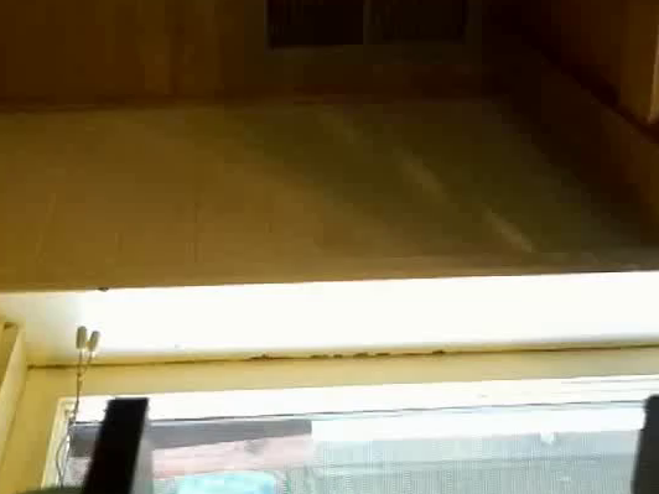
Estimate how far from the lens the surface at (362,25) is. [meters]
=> 1.310 meters
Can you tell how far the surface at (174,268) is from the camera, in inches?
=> 33.6 inches
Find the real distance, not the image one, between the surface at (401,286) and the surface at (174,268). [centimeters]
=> 21.4 centimeters
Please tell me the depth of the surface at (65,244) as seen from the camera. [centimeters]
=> 91.5 centimeters
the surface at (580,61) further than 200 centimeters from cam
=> no
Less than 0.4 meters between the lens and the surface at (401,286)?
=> no
